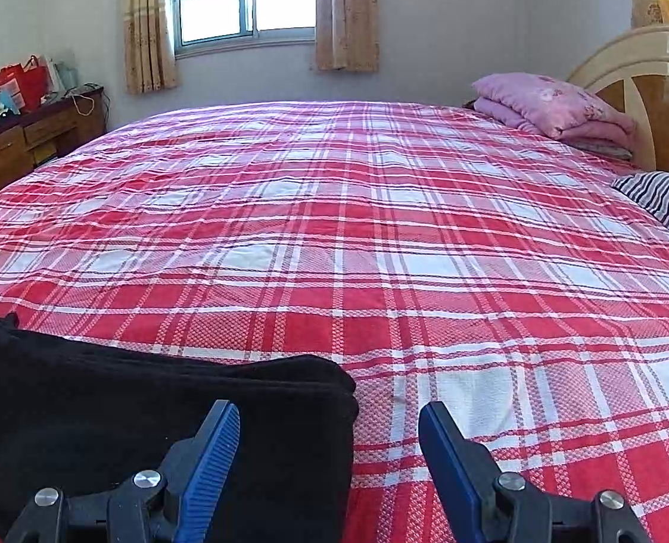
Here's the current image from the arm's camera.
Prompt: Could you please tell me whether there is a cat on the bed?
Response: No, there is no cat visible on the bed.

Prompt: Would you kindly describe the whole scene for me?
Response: A bedroom is seen from a gripper with two dark blue-and-black jaws, facing a bed covered in a red and white plaid sheet. A folded black cloth item lies at the lower left, and pink floral bedding is piled near the headboard on the right. In the background there are a window with patterned curtains and a wooden piece of furniture with a red bag on it.

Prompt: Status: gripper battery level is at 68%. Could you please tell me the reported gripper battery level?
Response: The reported gripper battery level is 68%.

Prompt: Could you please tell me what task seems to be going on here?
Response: Folding or handling dark fabric

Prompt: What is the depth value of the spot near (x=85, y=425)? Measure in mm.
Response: 162 mm.

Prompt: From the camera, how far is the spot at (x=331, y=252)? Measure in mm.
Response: 346 mm.

